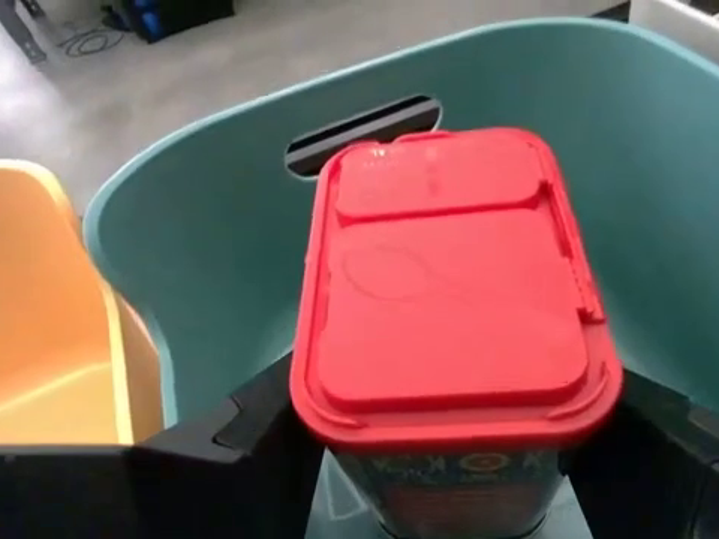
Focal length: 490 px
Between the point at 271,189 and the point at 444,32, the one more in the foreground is the point at 271,189.
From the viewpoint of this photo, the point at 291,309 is 6.7 inches away.
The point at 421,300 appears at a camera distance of 2.9 inches.
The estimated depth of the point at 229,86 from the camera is 77.7 inches.
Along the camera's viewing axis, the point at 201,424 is 2.6 inches out.
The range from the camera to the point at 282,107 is 5.1 inches.
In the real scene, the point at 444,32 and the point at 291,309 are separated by 81.8 inches, point to point.
